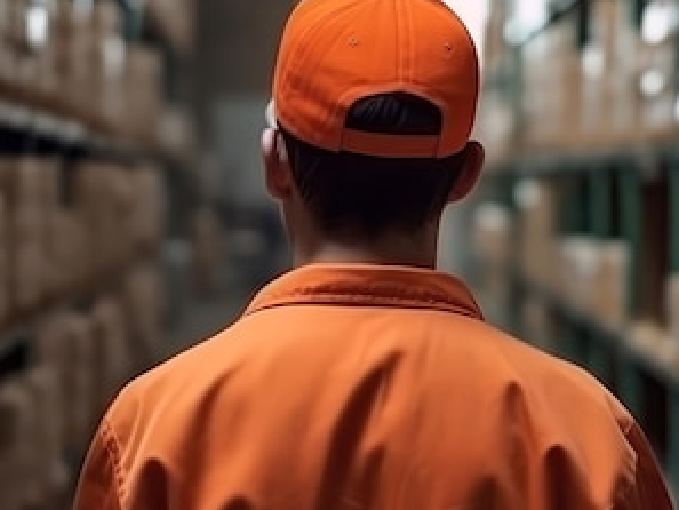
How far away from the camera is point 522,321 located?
49.2 ft

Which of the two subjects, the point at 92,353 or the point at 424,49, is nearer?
the point at 424,49

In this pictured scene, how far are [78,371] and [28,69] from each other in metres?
2.03

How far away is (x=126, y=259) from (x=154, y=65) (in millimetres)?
2363

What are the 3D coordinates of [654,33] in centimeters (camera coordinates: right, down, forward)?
(151, -106, 800)

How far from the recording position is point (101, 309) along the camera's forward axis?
391 inches

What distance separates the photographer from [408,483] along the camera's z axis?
6.48 feet

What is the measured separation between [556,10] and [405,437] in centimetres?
995

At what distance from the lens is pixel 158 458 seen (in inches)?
77.5

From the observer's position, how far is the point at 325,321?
2.07 meters

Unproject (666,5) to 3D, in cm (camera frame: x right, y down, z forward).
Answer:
(154, -117, 785)

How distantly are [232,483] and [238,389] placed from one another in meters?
0.12

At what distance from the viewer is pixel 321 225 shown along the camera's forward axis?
213 centimetres

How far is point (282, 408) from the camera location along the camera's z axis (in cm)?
200

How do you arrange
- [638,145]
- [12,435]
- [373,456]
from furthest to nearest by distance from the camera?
[638,145] → [12,435] → [373,456]

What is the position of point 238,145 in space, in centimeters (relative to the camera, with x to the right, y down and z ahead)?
(-128, -140, 2153)

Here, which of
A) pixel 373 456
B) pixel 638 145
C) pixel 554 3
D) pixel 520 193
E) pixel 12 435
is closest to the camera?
pixel 373 456

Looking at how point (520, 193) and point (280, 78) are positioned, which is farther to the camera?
point (520, 193)

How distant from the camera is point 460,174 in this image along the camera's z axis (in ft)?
7.16

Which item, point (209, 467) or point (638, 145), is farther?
point (638, 145)

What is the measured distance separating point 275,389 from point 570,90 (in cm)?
881

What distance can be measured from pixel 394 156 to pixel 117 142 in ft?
29.5

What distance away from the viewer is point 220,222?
21.6m
